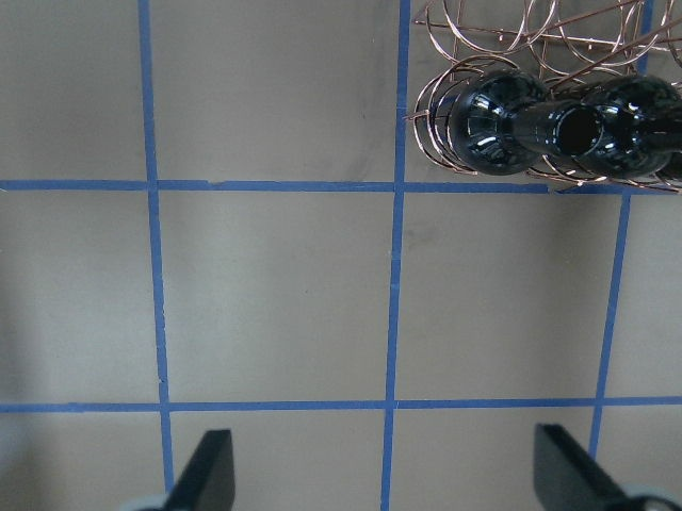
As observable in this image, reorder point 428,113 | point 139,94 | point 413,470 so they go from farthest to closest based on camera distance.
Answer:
point 413,470 > point 139,94 > point 428,113

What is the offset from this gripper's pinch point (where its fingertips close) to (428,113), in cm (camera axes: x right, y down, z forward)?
(6.4, -18.3, 27.8)

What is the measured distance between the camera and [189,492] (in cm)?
11.2

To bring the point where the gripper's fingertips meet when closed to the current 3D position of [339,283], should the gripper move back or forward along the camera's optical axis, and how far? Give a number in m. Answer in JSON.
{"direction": "forward", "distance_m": 0.355}

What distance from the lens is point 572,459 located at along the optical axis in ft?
0.401

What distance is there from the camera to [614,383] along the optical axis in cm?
55.3

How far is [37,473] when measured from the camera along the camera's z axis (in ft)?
1.786

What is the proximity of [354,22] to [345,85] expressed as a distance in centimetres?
5.7

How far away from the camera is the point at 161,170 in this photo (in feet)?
1.590

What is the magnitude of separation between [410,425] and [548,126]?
39.0cm

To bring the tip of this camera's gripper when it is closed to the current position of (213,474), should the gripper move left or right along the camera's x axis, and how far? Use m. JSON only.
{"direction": "left", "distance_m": 0.044}

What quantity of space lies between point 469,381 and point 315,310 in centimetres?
18.7

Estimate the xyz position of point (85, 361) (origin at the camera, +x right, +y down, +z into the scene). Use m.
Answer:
(-0.271, 0.111, 0.521)

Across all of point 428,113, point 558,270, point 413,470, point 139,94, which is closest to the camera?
point 428,113

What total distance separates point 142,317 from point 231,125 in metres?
0.218

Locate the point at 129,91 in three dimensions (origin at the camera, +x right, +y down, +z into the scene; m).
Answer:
(-0.202, -0.156, 0.468)

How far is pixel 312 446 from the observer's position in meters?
0.552

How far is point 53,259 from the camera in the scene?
0.497m

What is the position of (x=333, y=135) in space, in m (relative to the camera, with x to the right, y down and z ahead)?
(-0.010, -0.117, 0.484)

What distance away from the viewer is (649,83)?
0.330 m

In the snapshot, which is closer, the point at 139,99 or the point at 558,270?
the point at 139,99

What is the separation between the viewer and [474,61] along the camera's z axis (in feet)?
1.555

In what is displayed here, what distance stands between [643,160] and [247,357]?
399mm

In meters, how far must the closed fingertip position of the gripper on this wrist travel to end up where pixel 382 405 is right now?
0.401

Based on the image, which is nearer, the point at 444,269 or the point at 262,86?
the point at 262,86

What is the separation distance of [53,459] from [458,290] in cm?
47.8

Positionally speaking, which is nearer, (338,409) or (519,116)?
(519,116)
